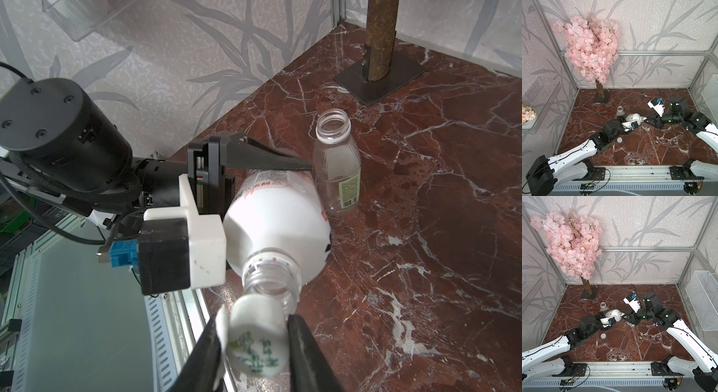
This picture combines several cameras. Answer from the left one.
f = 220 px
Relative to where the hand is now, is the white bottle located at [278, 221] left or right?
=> right
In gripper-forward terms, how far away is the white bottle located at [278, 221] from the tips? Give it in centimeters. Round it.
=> 5 cm
